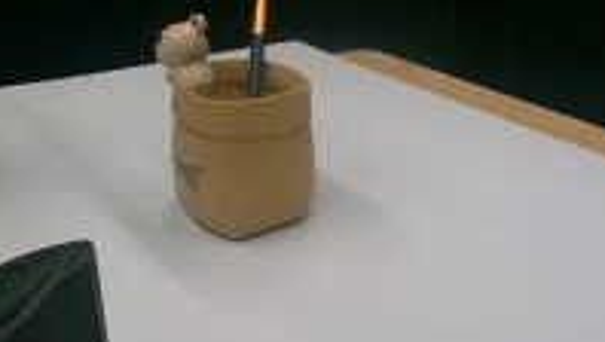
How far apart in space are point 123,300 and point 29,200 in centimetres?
12.9

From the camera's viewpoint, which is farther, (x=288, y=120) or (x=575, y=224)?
(x=575, y=224)

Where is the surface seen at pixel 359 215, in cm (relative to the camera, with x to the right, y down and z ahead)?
(3.3, 2.6, 38.2)

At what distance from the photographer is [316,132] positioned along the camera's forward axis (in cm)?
50.0

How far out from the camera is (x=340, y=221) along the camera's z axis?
37.5cm

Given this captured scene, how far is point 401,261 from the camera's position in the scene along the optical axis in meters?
0.335

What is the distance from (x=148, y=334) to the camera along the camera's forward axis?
287mm

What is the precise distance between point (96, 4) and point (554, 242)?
35.25 inches

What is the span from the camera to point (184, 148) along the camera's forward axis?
351mm

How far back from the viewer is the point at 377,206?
0.392m

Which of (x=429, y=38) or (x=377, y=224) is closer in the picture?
(x=377, y=224)

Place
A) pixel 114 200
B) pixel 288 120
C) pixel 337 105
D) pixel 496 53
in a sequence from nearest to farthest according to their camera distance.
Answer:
pixel 288 120 < pixel 114 200 < pixel 337 105 < pixel 496 53

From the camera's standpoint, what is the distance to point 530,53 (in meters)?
1.536

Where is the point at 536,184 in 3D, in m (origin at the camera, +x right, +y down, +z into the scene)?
(0.150, 0.009, 0.414)

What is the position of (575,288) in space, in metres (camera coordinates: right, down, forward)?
(0.133, 0.057, 0.308)

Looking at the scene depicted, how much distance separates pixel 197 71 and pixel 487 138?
234mm

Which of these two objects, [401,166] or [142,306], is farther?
[401,166]

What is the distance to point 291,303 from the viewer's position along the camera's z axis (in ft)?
0.999

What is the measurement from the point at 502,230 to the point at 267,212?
0.428 ft

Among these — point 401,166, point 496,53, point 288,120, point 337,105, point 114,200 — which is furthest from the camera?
point 496,53

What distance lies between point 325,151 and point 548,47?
121.8cm

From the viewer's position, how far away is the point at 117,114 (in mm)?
537

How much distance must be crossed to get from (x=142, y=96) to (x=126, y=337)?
0.329 meters
